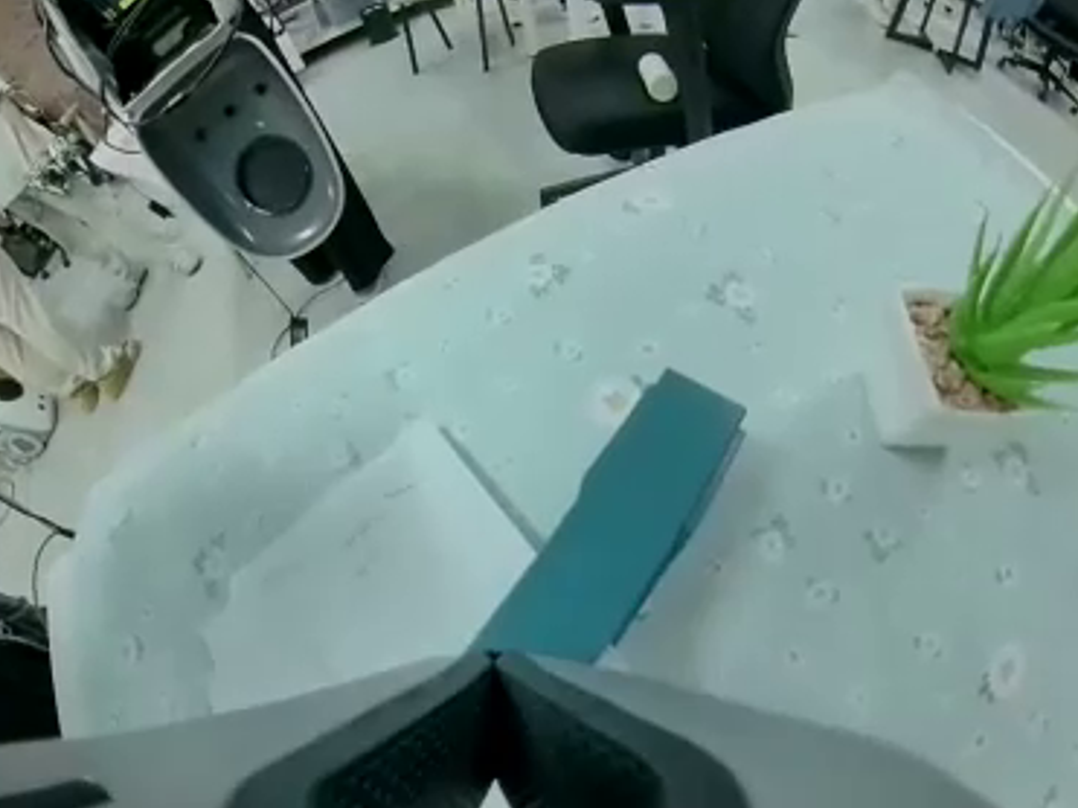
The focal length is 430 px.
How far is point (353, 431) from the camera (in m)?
0.204
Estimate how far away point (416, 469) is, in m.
0.187
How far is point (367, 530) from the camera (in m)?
0.181
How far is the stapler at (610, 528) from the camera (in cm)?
11.4
